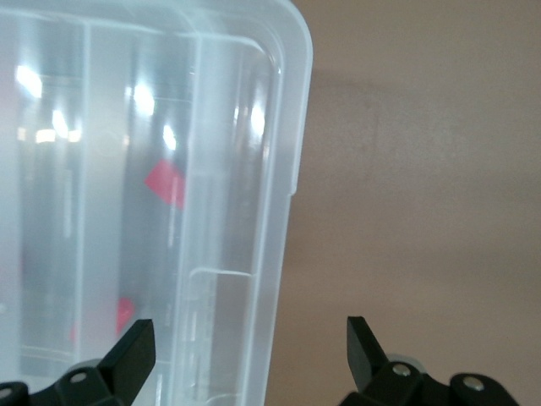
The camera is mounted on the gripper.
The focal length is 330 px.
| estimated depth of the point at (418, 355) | 38 centimetres |
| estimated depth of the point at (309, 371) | 38 centimetres |
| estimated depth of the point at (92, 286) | 23 centimetres |
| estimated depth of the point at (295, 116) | 17 centimetres |
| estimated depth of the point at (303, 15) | 33 centimetres |
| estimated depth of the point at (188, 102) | 21 centimetres |
